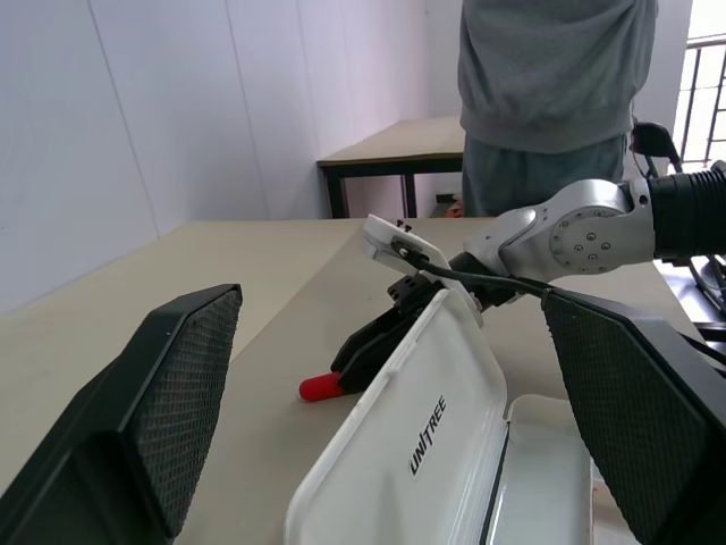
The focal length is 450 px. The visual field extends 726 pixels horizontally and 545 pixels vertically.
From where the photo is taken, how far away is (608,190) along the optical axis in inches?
11.38

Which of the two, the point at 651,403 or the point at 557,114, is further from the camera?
the point at 557,114

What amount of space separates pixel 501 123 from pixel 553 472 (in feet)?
2.544

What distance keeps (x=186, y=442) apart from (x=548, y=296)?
82 millimetres

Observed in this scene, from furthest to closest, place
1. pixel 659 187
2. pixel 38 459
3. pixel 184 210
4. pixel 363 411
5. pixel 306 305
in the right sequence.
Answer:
pixel 184 210, pixel 306 305, pixel 659 187, pixel 363 411, pixel 38 459

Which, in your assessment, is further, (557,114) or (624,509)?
(557,114)

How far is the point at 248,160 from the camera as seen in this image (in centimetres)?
95.9

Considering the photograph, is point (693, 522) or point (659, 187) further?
point (659, 187)

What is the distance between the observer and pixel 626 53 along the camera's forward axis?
81.8 cm

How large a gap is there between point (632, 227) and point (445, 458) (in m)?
0.183

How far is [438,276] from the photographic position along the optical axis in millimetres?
304

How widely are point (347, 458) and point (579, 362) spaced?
0.116 m

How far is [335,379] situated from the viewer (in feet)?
1.155

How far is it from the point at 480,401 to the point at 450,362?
1.62 inches

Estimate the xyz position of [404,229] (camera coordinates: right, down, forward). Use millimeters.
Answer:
(28, -31, 309)

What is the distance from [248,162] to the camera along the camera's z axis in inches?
37.77

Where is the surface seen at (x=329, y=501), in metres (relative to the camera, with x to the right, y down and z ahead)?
(-0.012, 0.082, 0.161)

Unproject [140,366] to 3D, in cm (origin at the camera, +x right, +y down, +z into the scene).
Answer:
(-3.2, 1.3, 6.4)

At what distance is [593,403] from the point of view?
0.081m

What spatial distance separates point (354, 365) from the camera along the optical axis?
34.2cm

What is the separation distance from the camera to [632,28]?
31.50 inches

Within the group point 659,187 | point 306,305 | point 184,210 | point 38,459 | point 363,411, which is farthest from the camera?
point 184,210

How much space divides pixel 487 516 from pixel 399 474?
69 millimetres
